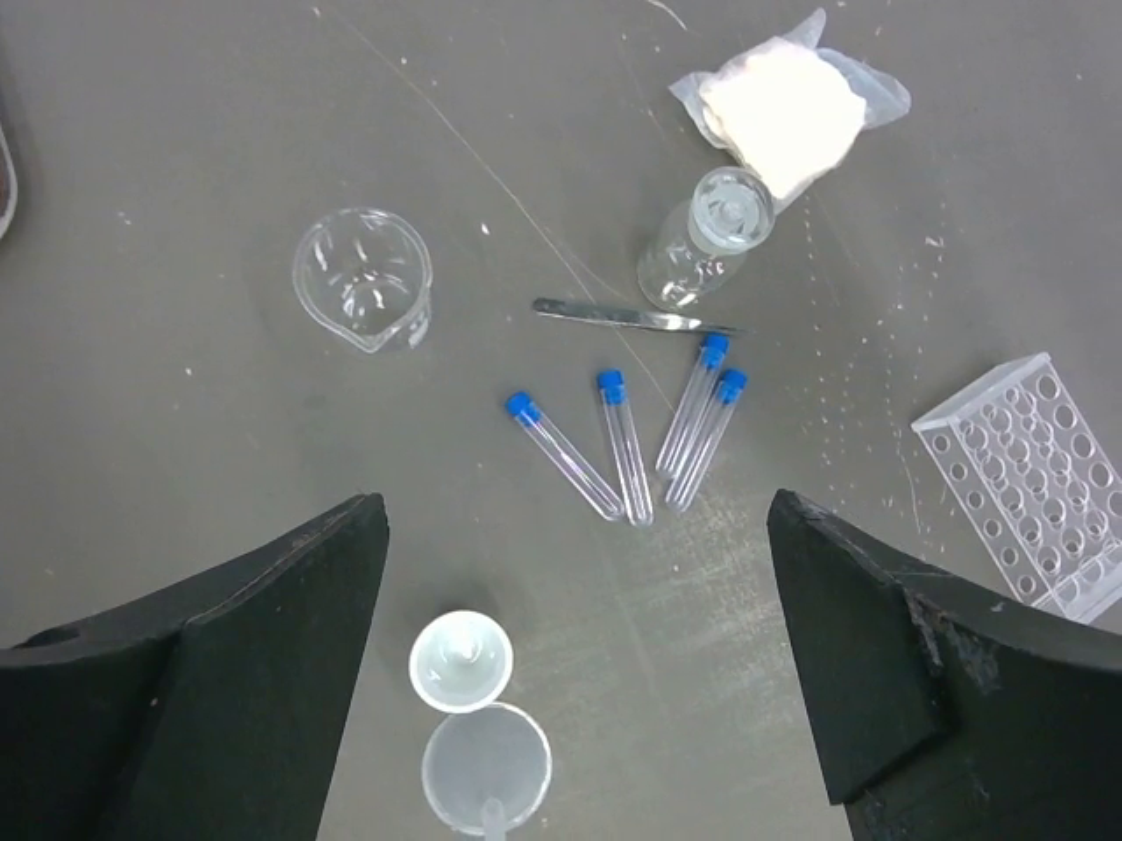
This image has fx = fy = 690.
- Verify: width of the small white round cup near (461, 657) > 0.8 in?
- yes
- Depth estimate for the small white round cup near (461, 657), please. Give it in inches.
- The small white round cup near (461, 657) is at a depth of 12.6 in.
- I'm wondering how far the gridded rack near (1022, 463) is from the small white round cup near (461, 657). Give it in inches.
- The actual distance between the small white round cup near (461, 657) and the gridded rack near (1022, 463) is close to 13.7 in.
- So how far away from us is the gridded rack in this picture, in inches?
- The distance between the lens and the gridded rack is 16.1 in.
